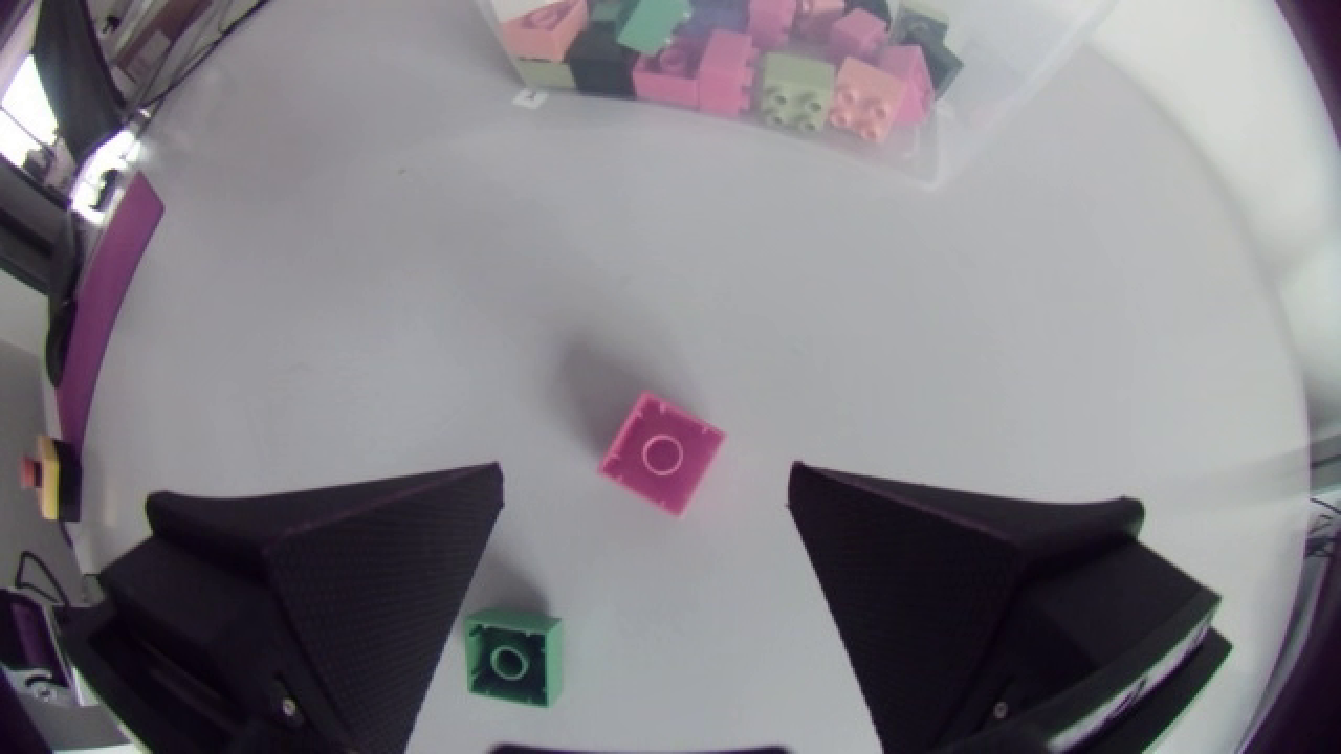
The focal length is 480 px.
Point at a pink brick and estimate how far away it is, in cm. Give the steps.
Position in the image: (667, 442)
Edge pixels: (639, 492), (684, 412)
Size in the image = √((684 − 639)² + (492 − 412)²) = 92 px
Actual size ≈ 3.0 cm
Distance from the camera = focal length × actual size / size in the image = 480 × 3.0 / 92 = 15.7 cm
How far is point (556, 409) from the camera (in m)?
0.181
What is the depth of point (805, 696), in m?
0.141
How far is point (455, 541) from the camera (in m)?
0.088
